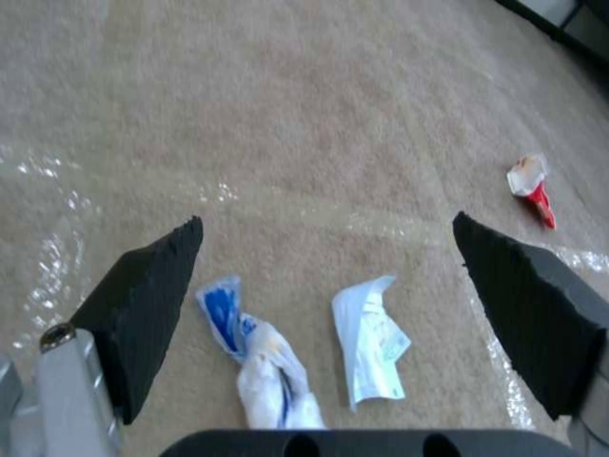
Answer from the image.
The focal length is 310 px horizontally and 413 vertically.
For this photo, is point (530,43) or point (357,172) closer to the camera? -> point (357,172)
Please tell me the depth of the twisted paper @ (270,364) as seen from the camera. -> 26.4 centimeters
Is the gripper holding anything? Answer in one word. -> No
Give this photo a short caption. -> Robot gripper above crumpled litter
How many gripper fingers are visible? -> Two gripper fingers are visible.
